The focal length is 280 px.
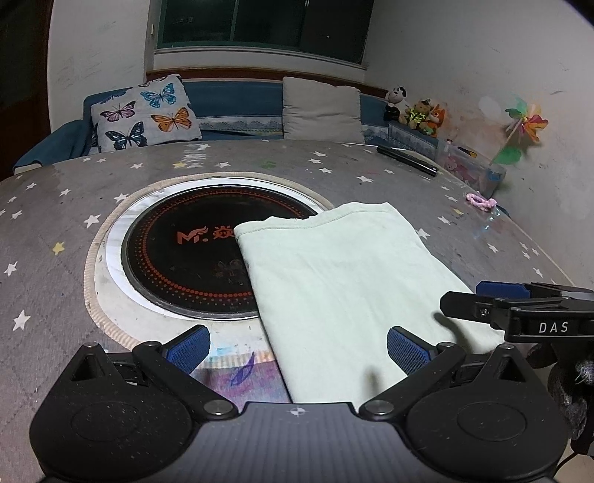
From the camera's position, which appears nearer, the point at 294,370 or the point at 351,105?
the point at 294,370

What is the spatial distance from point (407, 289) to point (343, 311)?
0.218 feet

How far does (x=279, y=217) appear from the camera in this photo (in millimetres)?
318

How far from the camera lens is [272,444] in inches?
1.88

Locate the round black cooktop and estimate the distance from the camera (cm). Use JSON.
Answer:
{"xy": [186, 260], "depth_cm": 25.9}

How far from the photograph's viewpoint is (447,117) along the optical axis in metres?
1.668

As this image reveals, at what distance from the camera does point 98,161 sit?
41.6 centimetres

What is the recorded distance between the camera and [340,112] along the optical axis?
1760 millimetres

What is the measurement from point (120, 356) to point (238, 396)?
95mm

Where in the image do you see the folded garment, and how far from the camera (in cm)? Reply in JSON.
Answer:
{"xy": [334, 275], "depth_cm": 25.5}

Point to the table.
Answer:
(56, 238)

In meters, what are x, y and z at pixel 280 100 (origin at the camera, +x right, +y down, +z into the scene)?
(-0.141, -1.129, 1.710)

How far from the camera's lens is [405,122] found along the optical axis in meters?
1.916

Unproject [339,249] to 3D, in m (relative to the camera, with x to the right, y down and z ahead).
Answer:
(0.040, -0.011, 0.278)

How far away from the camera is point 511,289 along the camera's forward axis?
198mm

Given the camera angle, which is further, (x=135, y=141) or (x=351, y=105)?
(x=351, y=105)

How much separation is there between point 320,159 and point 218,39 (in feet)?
7.938

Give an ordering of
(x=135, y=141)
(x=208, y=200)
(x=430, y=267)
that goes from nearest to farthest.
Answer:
(x=430, y=267) < (x=208, y=200) < (x=135, y=141)

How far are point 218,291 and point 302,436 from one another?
0.198m

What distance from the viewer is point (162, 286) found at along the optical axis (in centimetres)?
22.7
